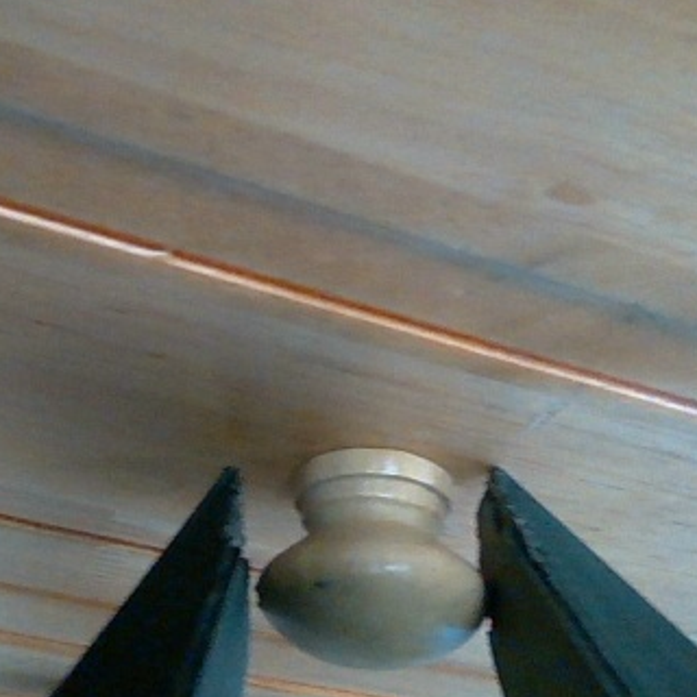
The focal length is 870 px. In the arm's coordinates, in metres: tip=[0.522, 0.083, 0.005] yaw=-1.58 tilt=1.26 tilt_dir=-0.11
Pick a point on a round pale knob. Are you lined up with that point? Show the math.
Round pale knob: pixel (375, 584)
Going straight down, the gripper lands at: (341, 488)
Offset right in the image ≈ -0.001 m
Offset up in the image ≈ -0.015 m
Image right, in the arm's axes = (cos(yaw), sin(yaw)) = (cos(-1.58), sin(-1.58)) = (-0.009, -1.000)
Image up, in the arm's axes = (-sin(yaw), cos(yaw)) = (1.000, -0.009)
Move = offset right * image right + offset up * image up = -0.001 * (-0.009, -1.000) + (-0.015) * (1.000, -0.009) = (-0.015, 0.001) m
Target = tip + move = (0.522, 0.083) + (-0.015, 0.001) = (0.507, 0.084) m
Distance to move = sqrt((-0.015)^2 + 0.001^2) = 0.015 m
Lined up (within 0.02 m)? 0.015 < 0.02, so yes
